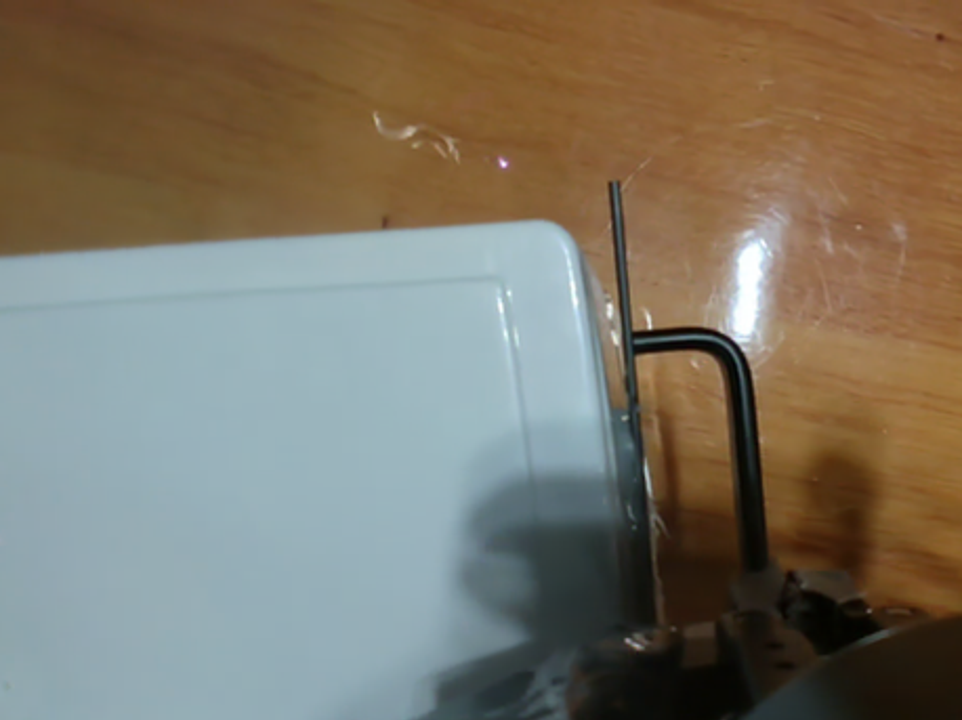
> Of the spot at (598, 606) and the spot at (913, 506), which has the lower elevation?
The spot at (913, 506)
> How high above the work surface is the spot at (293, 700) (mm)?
202 mm
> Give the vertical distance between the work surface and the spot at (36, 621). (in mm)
202 mm
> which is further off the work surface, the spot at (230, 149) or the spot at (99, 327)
The spot at (99, 327)
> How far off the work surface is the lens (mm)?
386 mm
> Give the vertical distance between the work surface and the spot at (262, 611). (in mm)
202 mm
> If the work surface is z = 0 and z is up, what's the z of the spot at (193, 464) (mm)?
202 mm
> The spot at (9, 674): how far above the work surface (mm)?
203 mm
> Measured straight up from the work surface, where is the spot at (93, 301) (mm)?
202 mm
